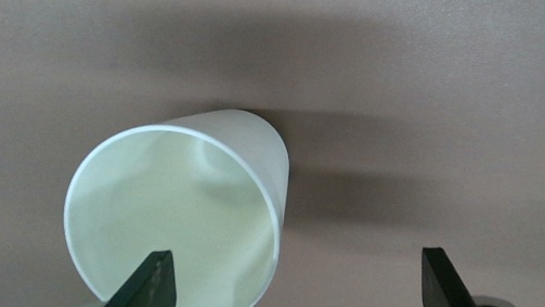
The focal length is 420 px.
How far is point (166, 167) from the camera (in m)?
0.200
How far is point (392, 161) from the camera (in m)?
0.215
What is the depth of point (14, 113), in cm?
22.8
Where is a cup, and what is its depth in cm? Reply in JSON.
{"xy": [191, 186], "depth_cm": 21.4}
